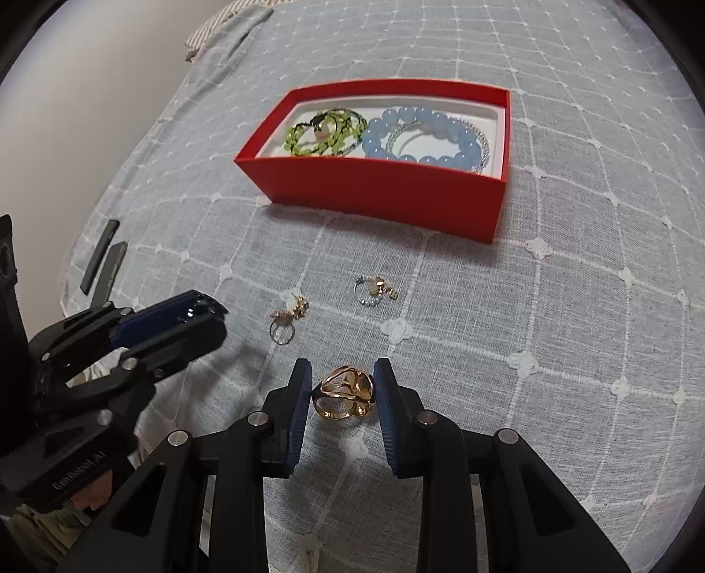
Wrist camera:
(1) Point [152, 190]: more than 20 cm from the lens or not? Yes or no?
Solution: Yes
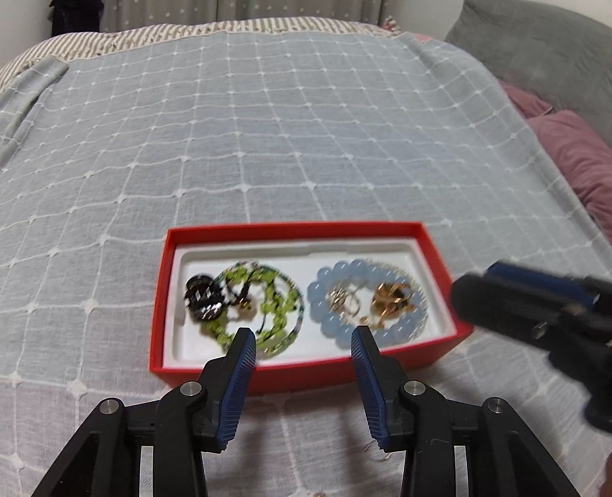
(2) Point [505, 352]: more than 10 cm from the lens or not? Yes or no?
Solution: Yes
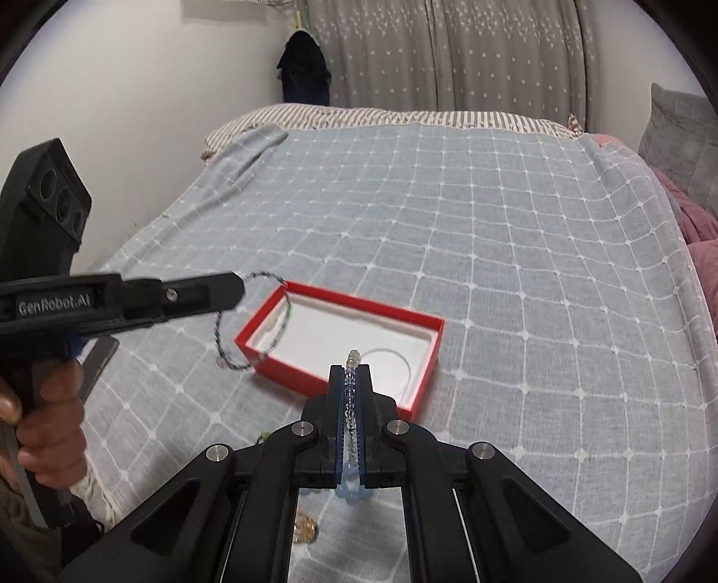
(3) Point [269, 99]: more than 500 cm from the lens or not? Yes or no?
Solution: No
